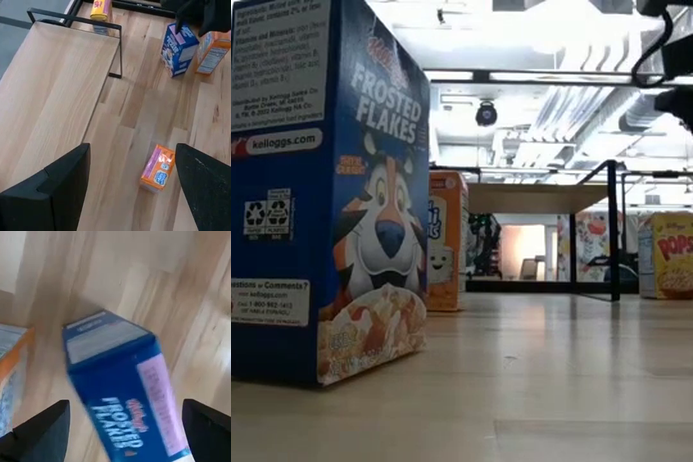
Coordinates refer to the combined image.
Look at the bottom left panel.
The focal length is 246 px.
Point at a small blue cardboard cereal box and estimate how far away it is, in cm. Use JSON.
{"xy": [124, 392], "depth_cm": 11.0}
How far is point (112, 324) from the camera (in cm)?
14.9
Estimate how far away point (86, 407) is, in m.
0.110
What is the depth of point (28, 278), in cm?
20.0
